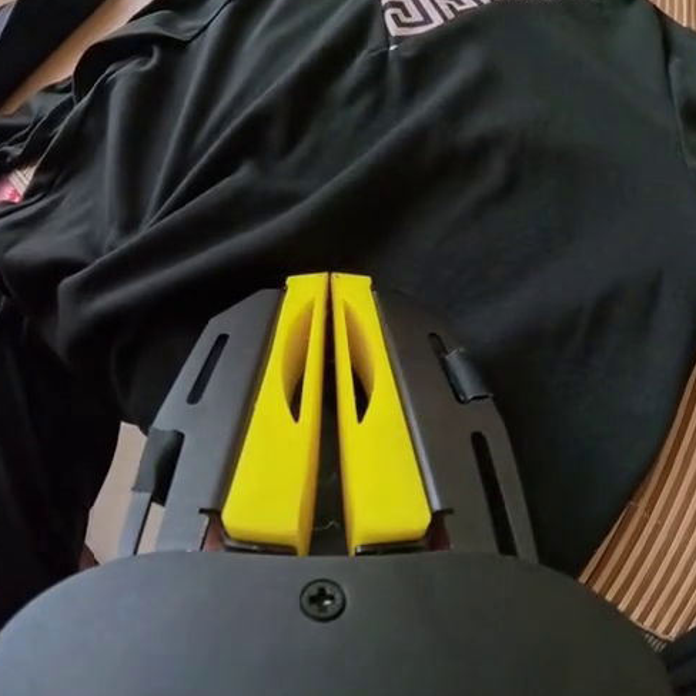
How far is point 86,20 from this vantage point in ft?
1.224

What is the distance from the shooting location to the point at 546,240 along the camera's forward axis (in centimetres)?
14.7

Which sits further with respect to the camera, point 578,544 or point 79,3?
point 79,3

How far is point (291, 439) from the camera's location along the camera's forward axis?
0.074m

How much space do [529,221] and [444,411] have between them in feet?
0.360

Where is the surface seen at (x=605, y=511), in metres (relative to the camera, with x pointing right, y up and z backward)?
(0.092, -0.061, -0.122)

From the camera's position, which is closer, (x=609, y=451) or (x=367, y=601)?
(x=367, y=601)

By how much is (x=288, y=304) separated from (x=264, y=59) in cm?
18.2

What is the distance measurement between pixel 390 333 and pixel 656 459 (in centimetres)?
11.7

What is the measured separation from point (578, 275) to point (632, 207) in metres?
0.047

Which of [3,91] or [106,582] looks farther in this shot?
[3,91]

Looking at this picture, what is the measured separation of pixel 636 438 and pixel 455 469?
0.327 ft

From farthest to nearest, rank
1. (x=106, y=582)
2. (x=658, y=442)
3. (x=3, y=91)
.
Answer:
(x=3, y=91) → (x=658, y=442) → (x=106, y=582)

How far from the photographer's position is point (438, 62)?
17.1 centimetres

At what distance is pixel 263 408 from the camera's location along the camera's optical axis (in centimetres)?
7.9

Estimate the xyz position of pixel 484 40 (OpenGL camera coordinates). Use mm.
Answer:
(77, 162, -168)

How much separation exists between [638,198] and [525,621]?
173 mm

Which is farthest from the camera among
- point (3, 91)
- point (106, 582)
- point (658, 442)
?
point (3, 91)

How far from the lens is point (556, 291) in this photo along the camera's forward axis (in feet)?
0.457

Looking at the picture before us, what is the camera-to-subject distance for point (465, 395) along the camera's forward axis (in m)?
0.084

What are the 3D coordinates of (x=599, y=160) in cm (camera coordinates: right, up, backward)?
(11.5, 8.0, -14.6)

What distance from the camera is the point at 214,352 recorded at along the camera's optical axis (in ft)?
0.301

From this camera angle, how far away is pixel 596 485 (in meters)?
0.124
